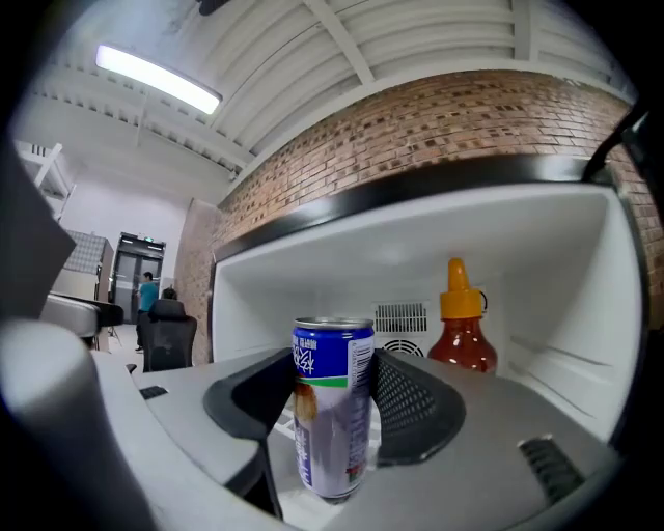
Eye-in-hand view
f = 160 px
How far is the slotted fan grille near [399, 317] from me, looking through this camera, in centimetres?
25.4

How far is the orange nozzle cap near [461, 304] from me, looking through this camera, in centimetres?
9.4

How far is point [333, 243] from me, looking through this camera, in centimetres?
10.1

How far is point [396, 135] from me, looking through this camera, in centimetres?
60.4

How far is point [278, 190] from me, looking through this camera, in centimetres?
102.8

